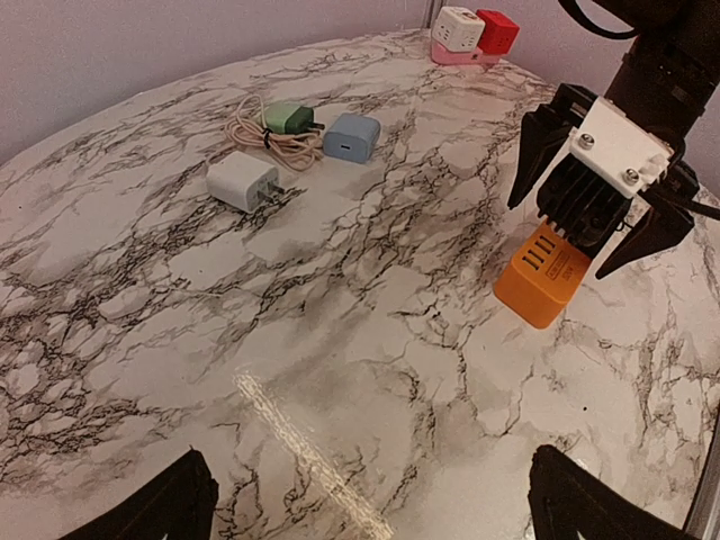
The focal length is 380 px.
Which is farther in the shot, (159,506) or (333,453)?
(333,453)

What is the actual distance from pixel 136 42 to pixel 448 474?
0.566 meters

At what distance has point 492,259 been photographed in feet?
0.910

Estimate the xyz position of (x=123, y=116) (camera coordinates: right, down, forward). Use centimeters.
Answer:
(-29.6, -19.6, 36.9)

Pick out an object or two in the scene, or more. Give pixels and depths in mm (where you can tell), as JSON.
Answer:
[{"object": "blue charger", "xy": [351, 137], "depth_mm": 317}, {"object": "coiled cable", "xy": [295, 150]}, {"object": "white charger", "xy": [242, 180], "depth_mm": 265}]

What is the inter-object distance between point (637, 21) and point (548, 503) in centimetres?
21.9

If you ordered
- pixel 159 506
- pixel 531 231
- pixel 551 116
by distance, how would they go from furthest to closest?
pixel 531 231, pixel 551 116, pixel 159 506

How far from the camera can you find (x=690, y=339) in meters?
0.249

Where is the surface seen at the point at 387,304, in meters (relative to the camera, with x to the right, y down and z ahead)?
(0.013, 0.017, 0.242)

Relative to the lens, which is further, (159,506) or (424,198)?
(424,198)

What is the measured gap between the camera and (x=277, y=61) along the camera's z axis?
48.8 cm

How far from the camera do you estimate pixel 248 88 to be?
422 mm

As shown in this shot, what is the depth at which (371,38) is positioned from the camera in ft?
1.955

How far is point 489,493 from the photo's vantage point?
17.3 centimetres

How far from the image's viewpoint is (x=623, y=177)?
136mm

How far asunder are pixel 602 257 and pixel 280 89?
1.319ft

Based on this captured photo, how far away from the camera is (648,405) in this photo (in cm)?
20.9

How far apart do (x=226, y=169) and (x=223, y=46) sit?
337 millimetres
